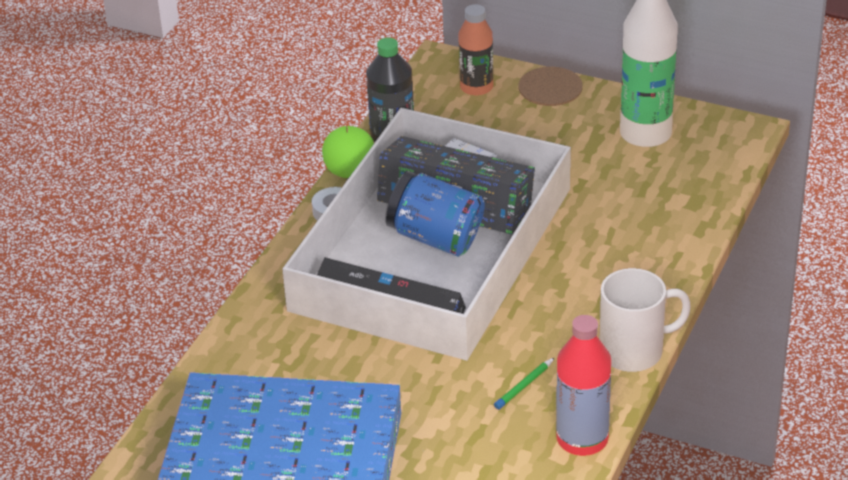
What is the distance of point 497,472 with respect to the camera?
95.93 inches

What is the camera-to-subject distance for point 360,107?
4.42 metres

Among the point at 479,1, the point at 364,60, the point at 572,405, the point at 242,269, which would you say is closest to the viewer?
the point at 572,405

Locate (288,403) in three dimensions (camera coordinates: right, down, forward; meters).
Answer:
(-0.167, 0.201, 2.467)

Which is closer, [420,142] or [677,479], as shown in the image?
[420,142]

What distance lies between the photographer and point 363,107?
173.91 inches

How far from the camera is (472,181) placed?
8.985ft

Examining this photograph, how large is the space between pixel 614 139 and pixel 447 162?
302 millimetres

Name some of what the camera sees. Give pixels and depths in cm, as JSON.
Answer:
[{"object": "coaster", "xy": [550, 86], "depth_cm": 303.8}, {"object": "bottle", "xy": [387, 86], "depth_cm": 287.3}]

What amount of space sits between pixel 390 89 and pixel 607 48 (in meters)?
0.43

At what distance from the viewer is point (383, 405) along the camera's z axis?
2459 millimetres

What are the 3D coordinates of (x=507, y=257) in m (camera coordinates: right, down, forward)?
(0.110, 0.023, 2.648)

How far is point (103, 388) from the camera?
3763 mm

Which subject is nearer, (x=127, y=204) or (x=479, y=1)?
(x=479, y=1)

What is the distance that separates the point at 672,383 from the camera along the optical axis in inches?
138.83

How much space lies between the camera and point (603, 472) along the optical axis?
7.974 ft

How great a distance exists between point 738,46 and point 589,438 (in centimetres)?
84.7

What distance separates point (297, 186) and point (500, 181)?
1532 mm
